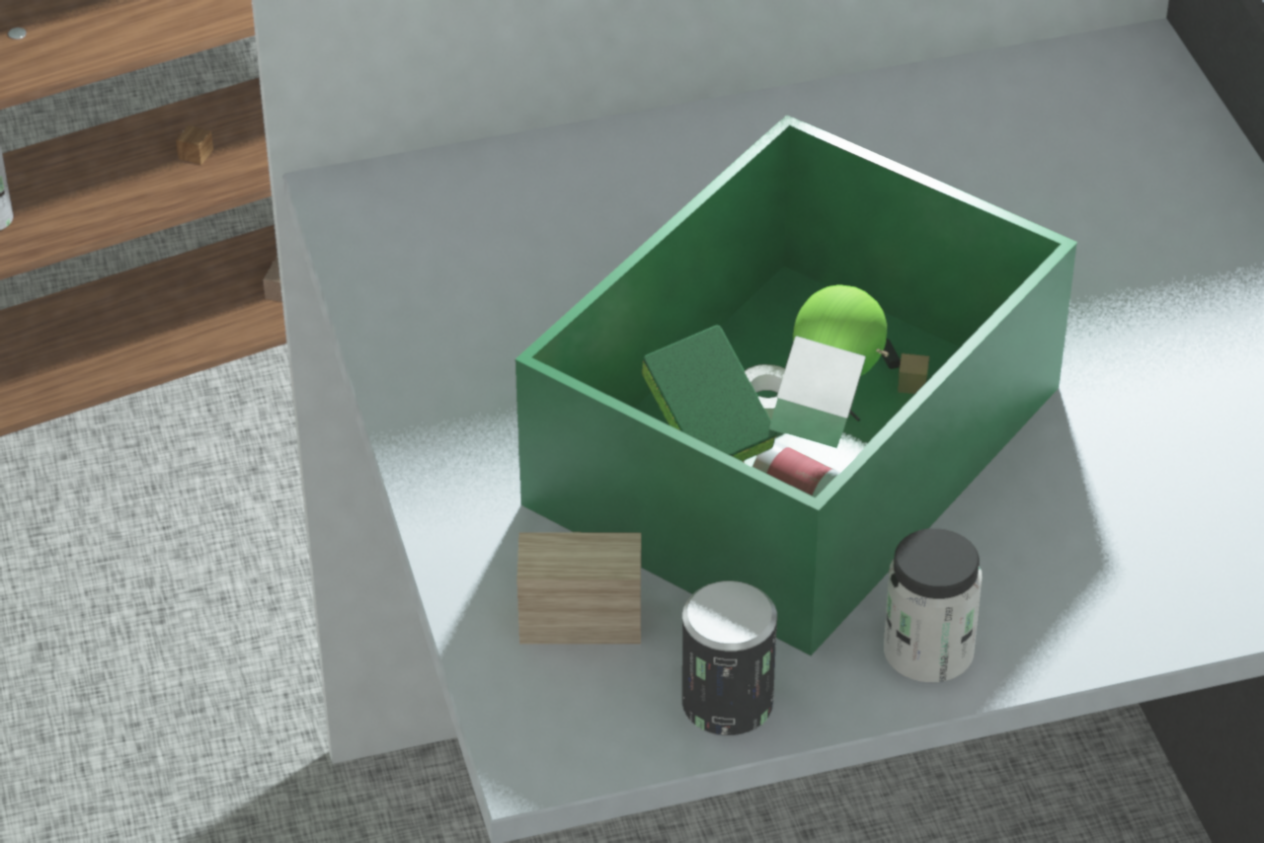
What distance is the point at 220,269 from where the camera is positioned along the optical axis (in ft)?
14.145

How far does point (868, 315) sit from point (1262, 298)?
47.7 cm

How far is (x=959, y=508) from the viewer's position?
277.5cm

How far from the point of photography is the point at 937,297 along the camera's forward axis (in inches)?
114.18

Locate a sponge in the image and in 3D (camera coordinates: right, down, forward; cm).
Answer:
(709, 395), at (6.5, -2.2, 269.6)

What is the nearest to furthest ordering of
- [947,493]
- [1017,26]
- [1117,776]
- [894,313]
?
1. [947,493]
2. [894,313]
3. [1017,26]
4. [1117,776]

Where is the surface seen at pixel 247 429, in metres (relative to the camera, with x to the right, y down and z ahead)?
(-0.489, 0.011, 4.106)

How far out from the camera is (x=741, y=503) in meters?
2.590

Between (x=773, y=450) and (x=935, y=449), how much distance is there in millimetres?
147

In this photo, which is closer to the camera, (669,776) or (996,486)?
(669,776)

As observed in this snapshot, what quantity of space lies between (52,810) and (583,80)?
3.650ft

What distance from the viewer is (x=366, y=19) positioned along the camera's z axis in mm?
3012

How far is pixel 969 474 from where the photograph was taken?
109.64 inches

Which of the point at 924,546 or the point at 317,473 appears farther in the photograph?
the point at 317,473

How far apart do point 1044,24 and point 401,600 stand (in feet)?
3.106

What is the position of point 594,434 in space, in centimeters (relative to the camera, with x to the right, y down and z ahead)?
(-3.0, 1.1, 265.6)

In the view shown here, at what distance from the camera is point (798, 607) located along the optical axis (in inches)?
103.28

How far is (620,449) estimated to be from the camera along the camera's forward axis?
2646mm
